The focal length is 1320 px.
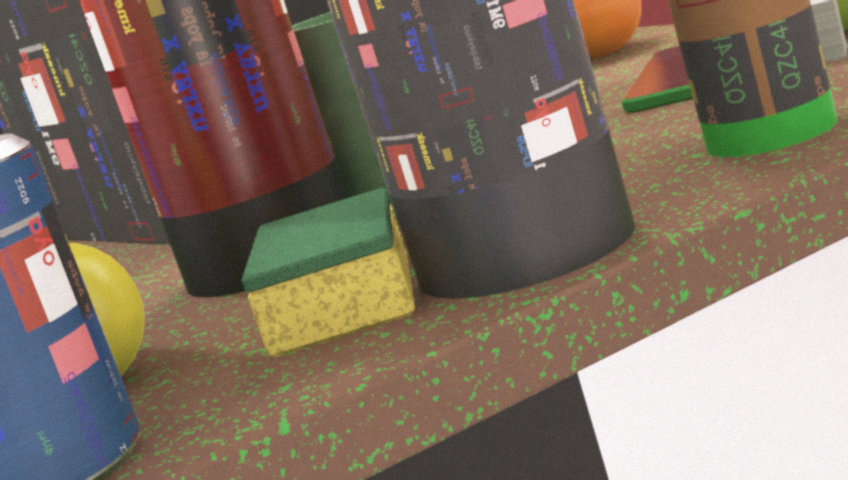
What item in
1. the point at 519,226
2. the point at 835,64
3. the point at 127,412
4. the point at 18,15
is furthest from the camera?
the point at 18,15

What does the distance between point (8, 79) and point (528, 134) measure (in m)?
0.500

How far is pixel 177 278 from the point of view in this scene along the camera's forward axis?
2.191ft

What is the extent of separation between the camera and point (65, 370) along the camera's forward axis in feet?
1.330

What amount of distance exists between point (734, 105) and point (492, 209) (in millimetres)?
143

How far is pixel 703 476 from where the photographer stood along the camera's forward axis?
1.715 m

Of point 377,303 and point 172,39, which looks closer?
point 377,303

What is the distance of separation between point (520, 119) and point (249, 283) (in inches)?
4.50

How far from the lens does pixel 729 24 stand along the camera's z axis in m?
0.542

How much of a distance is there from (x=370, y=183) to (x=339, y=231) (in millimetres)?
143

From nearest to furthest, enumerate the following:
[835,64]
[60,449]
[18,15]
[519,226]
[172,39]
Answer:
[60,449] → [519,226] → [172,39] → [835,64] → [18,15]

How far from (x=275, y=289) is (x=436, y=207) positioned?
0.066 metres

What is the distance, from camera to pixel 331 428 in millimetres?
424

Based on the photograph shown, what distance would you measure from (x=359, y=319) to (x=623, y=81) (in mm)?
389

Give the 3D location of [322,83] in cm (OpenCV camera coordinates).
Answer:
(-4.9, -7.6, 63.7)

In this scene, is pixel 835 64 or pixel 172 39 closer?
pixel 172 39

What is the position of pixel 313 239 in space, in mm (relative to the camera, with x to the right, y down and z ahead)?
(-42, 0, 505)

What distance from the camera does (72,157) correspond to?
82.1 centimetres

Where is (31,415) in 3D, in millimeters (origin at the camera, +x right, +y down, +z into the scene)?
(-119, 53, 398)

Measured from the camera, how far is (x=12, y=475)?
0.397 meters

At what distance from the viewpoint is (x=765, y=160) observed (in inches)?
21.36

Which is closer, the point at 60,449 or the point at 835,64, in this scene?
the point at 60,449

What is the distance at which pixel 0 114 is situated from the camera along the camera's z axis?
89.1cm
